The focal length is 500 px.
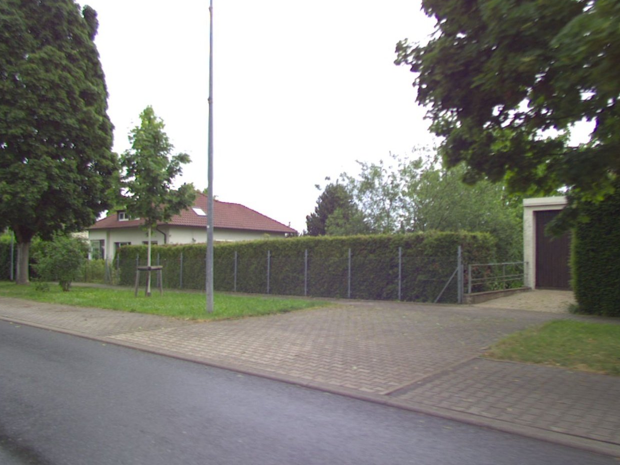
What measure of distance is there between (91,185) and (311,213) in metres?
45.9

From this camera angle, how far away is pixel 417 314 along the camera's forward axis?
449 inches

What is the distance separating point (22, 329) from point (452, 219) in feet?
45.1

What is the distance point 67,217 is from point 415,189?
50.6 ft

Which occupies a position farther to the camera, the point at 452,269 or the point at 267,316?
the point at 452,269

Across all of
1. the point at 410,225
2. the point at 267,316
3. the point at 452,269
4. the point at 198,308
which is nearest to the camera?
the point at 267,316

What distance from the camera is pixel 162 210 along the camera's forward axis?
53.3ft

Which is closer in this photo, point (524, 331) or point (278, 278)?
point (524, 331)

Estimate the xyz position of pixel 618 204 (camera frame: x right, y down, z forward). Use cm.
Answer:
(641, -57, 1044)

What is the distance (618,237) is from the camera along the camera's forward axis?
10.4 m

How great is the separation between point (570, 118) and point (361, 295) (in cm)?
846

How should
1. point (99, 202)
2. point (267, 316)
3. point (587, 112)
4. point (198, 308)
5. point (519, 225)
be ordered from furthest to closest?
point (99, 202), point (519, 225), point (198, 308), point (267, 316), point (587, 112)

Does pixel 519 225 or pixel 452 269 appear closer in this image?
pixel 452 269

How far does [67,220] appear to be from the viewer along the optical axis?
22683 millimetres

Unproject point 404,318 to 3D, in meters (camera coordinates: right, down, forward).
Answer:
(2.01, 1.77, 10.55)

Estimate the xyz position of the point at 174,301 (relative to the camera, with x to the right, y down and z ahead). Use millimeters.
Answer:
(-3836, 1912, 14045)

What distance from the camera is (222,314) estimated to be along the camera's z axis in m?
11.3

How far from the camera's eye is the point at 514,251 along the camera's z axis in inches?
721

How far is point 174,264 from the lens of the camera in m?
22.4

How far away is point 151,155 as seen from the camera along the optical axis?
15.5 m

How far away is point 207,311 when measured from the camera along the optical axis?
11490 millimetres

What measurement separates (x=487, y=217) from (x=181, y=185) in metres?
10.8

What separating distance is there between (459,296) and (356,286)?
337 cm
